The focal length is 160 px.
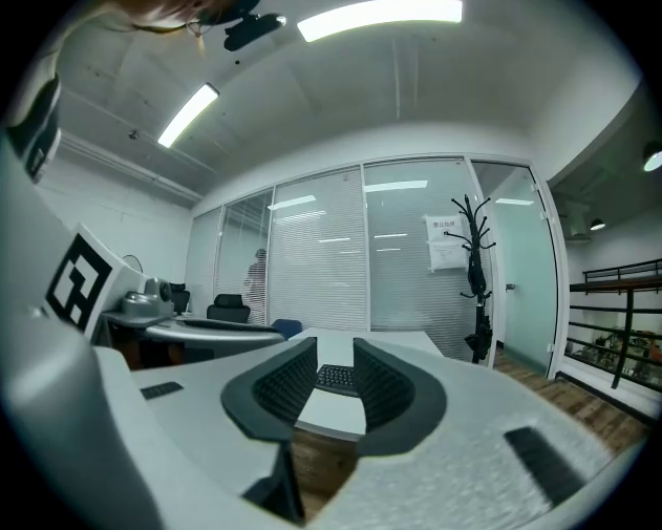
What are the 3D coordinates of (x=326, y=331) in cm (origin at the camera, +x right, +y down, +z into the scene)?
(-3.7, 57.1, 130.3)

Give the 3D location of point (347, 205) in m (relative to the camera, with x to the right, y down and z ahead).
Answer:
(0.163, -0.584, 1.467)

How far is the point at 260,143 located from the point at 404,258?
2862 mm

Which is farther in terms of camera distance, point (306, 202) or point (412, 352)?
point (306, 202)

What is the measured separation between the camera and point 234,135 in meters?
2.140

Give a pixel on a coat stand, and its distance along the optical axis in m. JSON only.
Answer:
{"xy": [474, 271], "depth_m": 0.819}

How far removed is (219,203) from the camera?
89.07 inches

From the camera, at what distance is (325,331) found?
1.303m

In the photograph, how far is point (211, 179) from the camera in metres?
2.576

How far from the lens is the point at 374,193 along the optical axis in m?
1.390

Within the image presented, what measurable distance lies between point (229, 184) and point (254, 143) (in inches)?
34.24

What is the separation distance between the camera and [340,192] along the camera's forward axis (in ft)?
4.962

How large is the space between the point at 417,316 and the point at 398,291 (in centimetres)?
25.8

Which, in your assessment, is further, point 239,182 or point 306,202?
point 239,182

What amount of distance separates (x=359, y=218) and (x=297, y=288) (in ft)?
2.943

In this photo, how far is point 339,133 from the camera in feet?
5.299

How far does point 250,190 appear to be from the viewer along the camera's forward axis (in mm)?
1998

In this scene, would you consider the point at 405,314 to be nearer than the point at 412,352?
No
